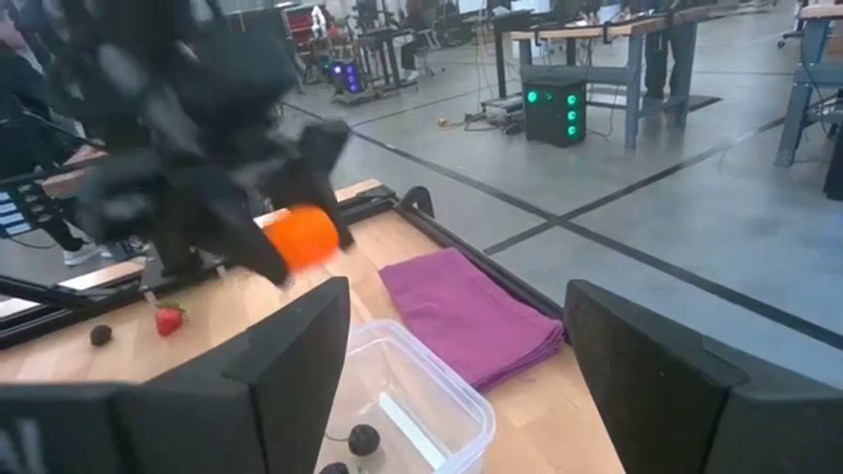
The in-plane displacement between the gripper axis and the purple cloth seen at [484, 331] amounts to 56 mm to the right and 196 mm down.
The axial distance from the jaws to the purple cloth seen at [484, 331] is 285 mm.
